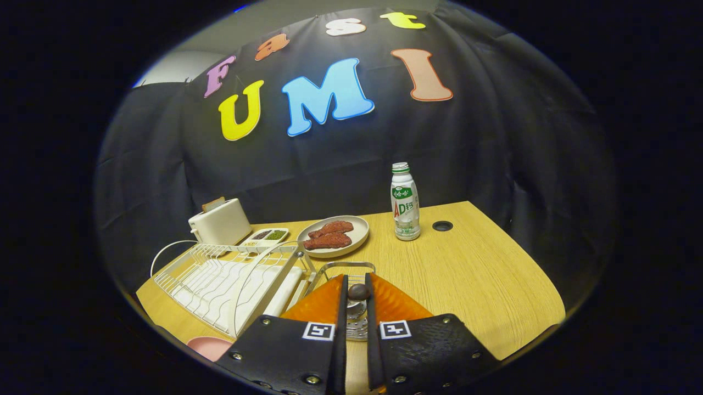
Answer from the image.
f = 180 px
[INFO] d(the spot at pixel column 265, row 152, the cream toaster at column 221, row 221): 359 millimetres.
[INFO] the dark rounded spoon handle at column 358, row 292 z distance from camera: 106 millimetres.
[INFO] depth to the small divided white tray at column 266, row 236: 538 millimetres.
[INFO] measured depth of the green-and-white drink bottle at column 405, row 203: 364 millimetres.
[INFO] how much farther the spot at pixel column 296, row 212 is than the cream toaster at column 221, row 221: 215 millimetres.
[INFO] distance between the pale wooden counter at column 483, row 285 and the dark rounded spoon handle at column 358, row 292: 235 millimetres.
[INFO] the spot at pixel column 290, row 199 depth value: 683 millimetres.
